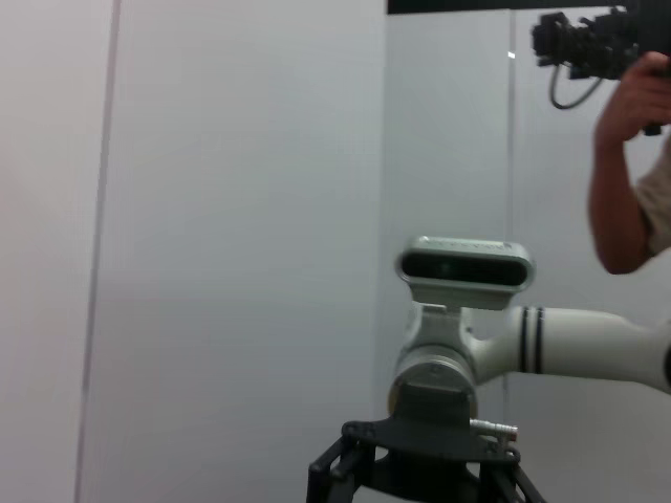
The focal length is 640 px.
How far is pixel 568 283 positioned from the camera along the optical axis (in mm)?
1451

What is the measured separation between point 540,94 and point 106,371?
117.8 centimetres

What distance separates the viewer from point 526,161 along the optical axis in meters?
1.50

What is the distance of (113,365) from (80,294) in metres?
0.10

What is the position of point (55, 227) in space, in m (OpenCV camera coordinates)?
(-0.315, -0.031, 0.742)

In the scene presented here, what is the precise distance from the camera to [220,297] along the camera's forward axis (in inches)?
32.32

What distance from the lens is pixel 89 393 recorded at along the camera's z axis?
789mm

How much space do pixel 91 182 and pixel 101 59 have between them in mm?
172

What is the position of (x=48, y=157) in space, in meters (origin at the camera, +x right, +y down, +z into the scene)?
(-0.317, -0.110, 0.731)

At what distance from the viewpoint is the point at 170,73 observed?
0.88m

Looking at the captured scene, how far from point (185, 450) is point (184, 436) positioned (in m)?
0.02

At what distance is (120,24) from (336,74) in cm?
30.4

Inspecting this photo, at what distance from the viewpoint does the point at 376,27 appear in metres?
0.94

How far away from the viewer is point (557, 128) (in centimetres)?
150.0

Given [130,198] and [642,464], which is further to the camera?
[642,464]

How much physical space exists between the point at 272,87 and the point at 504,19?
89.2 cm

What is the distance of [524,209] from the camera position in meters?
1.48

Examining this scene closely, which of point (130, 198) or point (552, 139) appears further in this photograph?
point (552, 139)

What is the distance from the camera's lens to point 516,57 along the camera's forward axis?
153.3cm

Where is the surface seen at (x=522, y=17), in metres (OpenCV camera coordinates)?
(0.465, -0.571, 1.547)

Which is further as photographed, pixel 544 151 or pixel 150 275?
pixel 544 151
